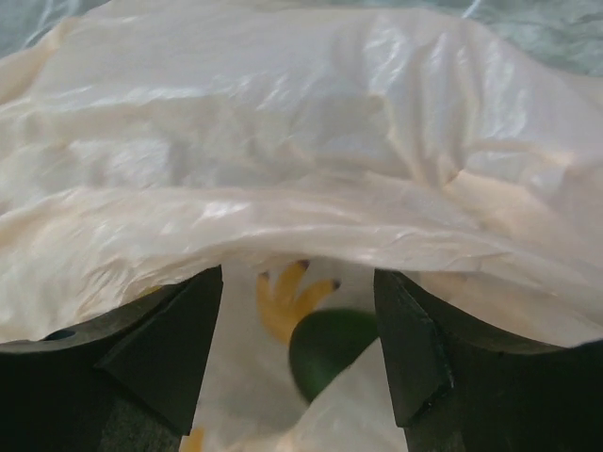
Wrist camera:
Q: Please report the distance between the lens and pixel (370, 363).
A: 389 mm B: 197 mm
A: B
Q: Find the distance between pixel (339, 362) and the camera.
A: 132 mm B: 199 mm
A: B
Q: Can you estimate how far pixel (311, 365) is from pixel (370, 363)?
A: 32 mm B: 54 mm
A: A
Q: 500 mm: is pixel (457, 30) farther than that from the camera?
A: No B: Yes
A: A
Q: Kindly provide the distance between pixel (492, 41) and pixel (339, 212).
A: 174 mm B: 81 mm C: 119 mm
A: C
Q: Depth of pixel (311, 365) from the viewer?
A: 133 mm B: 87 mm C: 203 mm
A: C
